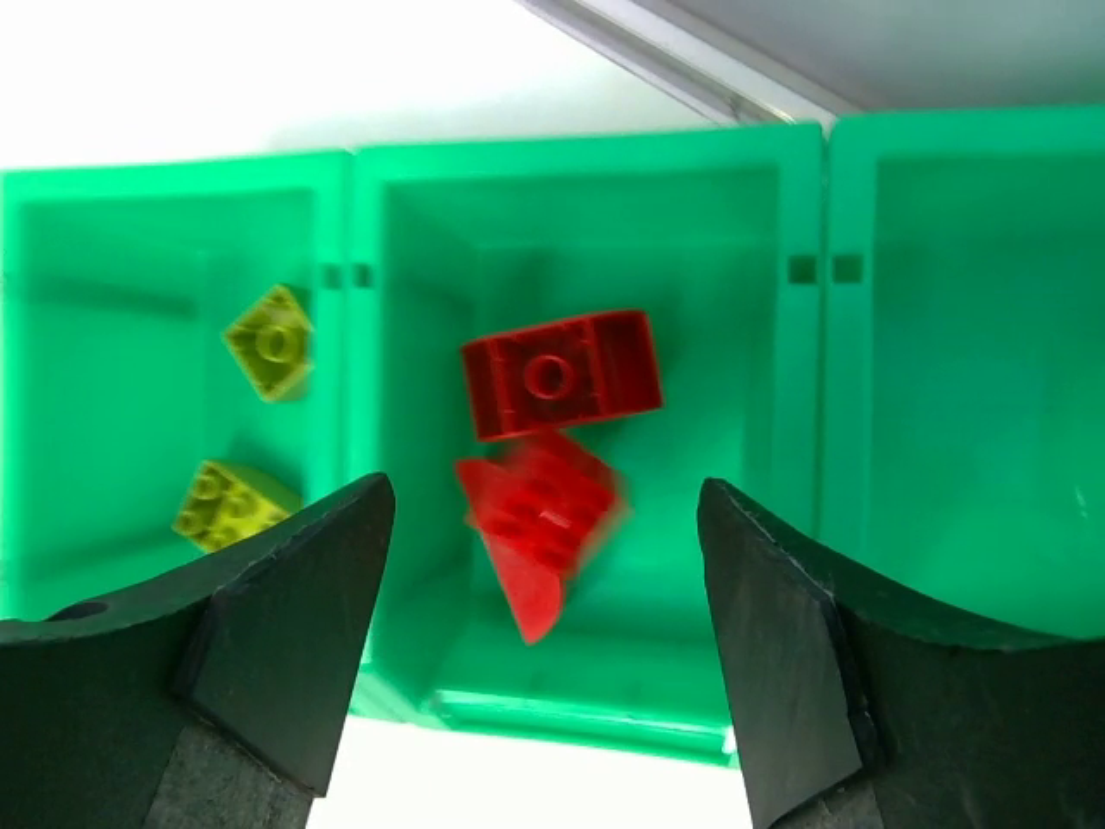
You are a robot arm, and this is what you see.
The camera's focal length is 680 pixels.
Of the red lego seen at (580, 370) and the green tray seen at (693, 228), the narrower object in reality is the red lego.
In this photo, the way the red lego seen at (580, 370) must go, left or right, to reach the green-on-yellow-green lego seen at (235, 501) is left.
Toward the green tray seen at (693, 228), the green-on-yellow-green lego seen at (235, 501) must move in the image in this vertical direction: up.
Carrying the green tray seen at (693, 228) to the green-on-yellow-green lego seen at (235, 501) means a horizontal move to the left in the frame.
